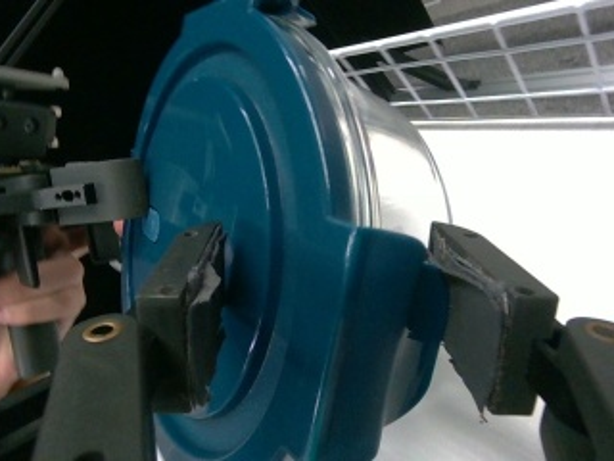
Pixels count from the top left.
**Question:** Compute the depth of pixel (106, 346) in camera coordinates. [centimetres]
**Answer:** 5.9 cm

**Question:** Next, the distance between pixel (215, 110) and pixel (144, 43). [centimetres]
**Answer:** 103.3 cm

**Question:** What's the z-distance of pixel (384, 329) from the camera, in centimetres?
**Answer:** 7.6 cm

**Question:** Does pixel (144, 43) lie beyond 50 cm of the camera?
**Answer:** Yes

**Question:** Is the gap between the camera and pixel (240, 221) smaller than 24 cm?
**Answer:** Yes

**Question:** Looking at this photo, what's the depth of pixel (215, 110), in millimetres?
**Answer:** 125 mm

